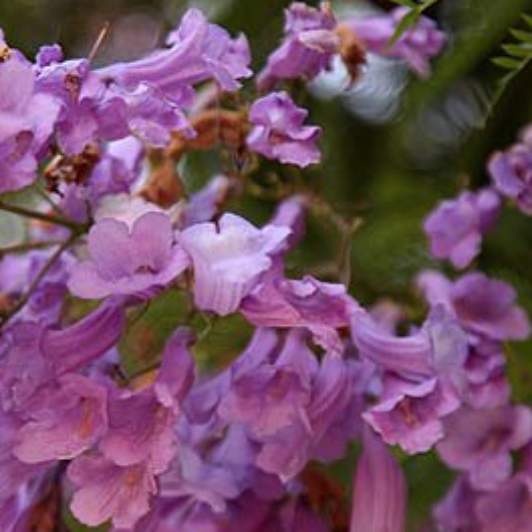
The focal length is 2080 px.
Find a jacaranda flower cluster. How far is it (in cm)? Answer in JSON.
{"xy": [45, 325], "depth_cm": 52.5}
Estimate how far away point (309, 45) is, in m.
0.555
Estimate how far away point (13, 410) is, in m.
0.513
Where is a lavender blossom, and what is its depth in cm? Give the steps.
Position in the image: (129, 258)
Endpoints: (69, 281), (174, 240)
Apparent span = sqrt((174 - 69)^2 + (281 - 240)^2) = 113 px
Physical span ≈ 2.7 cm
Distance = focal length * physical span / apparent span = 2080 * 2.7 / 113 = 49.7 cm
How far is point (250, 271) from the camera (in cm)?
48.6
